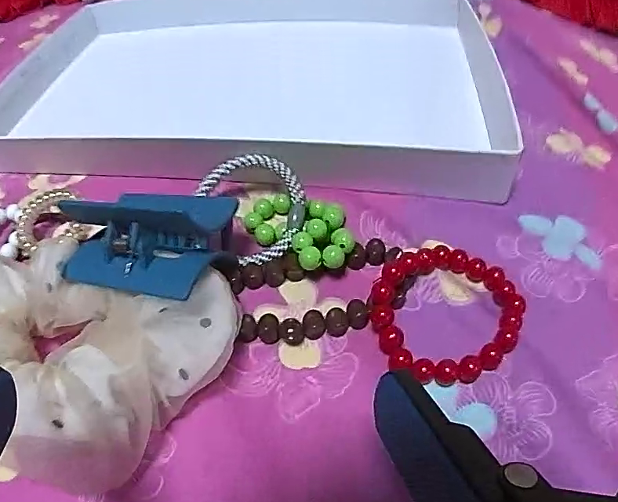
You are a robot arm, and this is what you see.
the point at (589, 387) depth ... 16.9 cm
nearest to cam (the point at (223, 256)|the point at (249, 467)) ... The point at (249, 467)
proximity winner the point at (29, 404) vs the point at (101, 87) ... The point at (29, 404)
